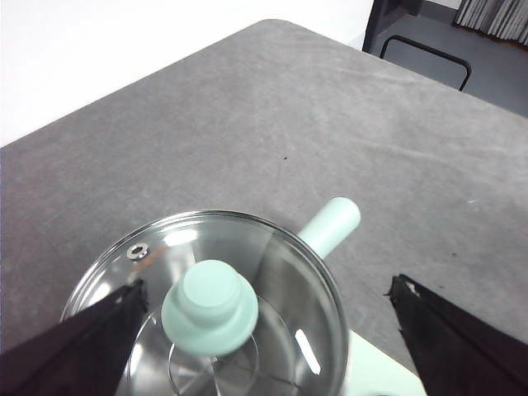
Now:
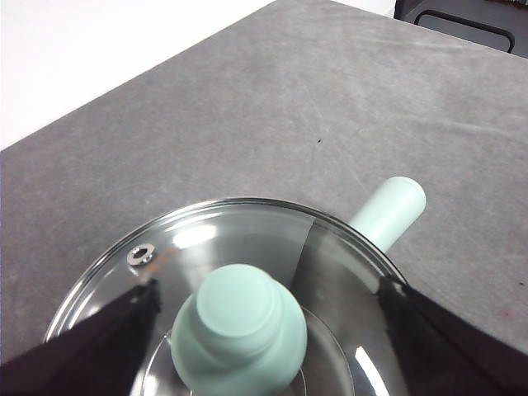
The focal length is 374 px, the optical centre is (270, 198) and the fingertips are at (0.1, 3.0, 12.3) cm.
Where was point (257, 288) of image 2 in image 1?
[224, 276]
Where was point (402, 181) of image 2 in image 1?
[343, 202]
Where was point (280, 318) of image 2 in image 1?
[239, 296]
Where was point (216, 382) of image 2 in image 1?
[192, 339]
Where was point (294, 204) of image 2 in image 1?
[257, 217]
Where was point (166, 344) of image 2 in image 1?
[151, 322]
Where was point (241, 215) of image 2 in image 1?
[215, 224]
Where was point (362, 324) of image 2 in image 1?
[300, 308]
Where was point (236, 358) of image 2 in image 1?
[207, 321]
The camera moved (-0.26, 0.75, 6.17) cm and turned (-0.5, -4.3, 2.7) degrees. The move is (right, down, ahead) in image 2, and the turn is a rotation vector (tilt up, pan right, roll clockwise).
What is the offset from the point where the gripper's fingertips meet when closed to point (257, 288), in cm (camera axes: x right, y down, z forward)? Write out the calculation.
In image 1: (224, 276)
Lens distortion: small, but the shift is too small to rely on once the turn is undone
Depth by eye ≈ 12.4 cm
Right of the camera = (x - centre x) × depth / focal length = (257 - 270) × 12.4 / 374 = -0.4 cm
Down from the camera = (y - centre y) × depth / focal length = (288 - 198) × 12.4 / 374 = 3.0 cm
Offset = (right, down, depth) - fingertips = (-0.4, 3.0, 12.4) - (0.1, 3.0, 12.3) = (-0.5, 0.0, 0.1) cm
Would the fingertips close on that exact spot? yes
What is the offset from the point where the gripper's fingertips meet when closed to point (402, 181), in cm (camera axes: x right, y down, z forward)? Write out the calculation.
In image 1: (343, 202)
Lens distortion: small
Without the rotation = (343, 202) rotated by (0.5, 4.3, -2.7) degrees = (373, 195)
Parallax in x = 373 - 402 = -29 px
Pixels from centre = 373 - 270 = 103 px
Depth = (focal length × move right - pixels from centre × move ahead) / parallax = (374 × (-0.26) - 103 × 6.17) / (-29) = (-97.24 - 635.51) / (-29) = -732.75 / (-29) = 25.3 cm
Right of the camera = (x - centre x) × depth / focal length = (402 - 270) × 25.3 / 374 = 8.9 cm
Down from the camera = (y - centre y) × depth / focal length = (181 - 198) × 25.3 / 374 = -1.2 cm
Offset = (right, down, depth) - fingertips = (8.9, -1.2, 25.3) - (0.1, 3.0, 12.3) = (8.8, -4.2, 13.0) cm
Would the fingertips close on that exact spot? no
